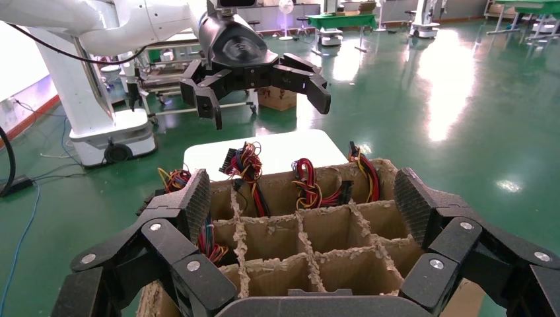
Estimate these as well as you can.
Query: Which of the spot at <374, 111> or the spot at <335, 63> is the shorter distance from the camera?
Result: The spot at <374, 111>.
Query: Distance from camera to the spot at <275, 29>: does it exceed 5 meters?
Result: Yes.
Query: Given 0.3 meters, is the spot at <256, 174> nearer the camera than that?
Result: No.
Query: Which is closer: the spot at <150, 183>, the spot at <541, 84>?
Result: The spot at <150, 183>.
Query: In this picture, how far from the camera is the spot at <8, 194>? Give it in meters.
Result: About 2.29 meters.
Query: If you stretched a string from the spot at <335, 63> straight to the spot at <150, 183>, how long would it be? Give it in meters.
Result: About 3.94 meters.
